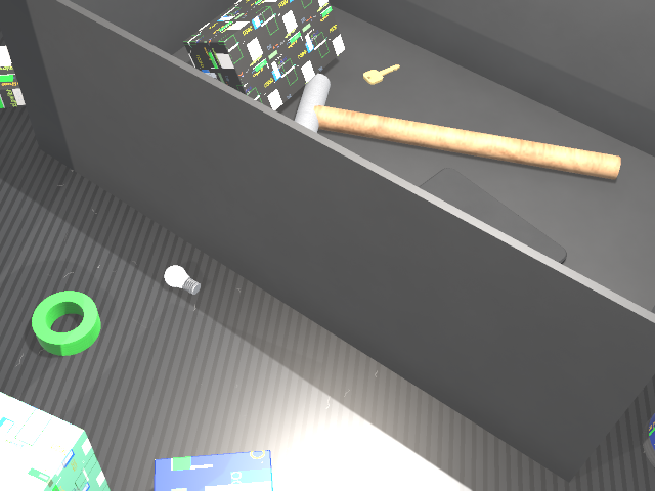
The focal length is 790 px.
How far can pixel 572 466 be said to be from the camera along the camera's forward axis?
609mm

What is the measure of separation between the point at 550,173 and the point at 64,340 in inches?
20.12

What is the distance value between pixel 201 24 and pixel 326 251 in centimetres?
44.0

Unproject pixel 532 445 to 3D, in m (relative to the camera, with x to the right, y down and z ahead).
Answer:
(0.162, 0.158, 0.623)

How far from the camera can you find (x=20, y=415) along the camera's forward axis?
1.519 feet

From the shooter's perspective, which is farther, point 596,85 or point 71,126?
point 596,85

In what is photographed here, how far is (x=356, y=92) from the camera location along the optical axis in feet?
2.936

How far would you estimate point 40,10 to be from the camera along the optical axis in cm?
64.0

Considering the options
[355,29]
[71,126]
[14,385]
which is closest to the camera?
[14,385]

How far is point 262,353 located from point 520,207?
0.308 m

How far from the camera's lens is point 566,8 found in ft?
2.644

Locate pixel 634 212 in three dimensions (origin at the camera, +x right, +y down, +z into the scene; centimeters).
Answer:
(31.3, -3.4, 80.6)

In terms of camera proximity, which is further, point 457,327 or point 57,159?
point 57,159

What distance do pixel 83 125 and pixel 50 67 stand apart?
0.197ft

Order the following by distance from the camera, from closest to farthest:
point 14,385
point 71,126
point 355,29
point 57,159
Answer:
point 14,385
point 71,126
point 57,159
point 355,29

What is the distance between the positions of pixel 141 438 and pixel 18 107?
420mm

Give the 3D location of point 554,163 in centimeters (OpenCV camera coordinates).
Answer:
(23.6, -8.6, 82.0)

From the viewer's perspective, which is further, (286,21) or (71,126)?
(286,21)

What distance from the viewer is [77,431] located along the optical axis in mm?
459

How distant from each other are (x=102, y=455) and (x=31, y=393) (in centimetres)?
8.5

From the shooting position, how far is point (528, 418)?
602 millimetres

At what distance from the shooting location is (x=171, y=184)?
0.698 meters

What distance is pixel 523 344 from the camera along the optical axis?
1.792ft
